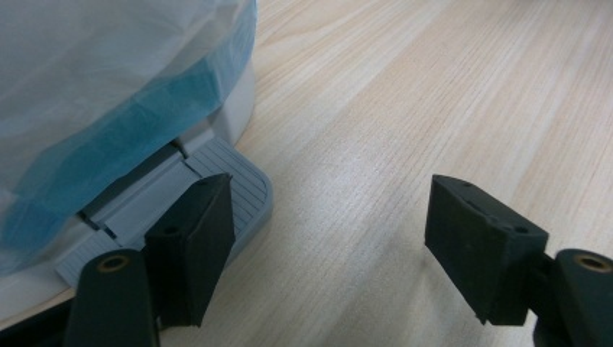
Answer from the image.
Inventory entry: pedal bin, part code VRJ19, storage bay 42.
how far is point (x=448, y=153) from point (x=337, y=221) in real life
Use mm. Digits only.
61

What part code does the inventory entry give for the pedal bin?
The part code for the pedal bin is VRJ19.

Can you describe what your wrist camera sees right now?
My two black gripper fingers are open above a light surface with a wood-grain pattern. At the left is a white object with a grey ribbed pedal, partly covered by a translucent white bag with a blue-green band along its edge.

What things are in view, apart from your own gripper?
A translucent bag, a white object with a grey ribbed pedal, and a wood-grain surface.

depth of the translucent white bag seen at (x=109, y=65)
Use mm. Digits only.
59

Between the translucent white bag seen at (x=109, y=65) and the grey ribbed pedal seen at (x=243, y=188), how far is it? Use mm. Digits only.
66

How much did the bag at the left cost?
Can't tell from the photo.

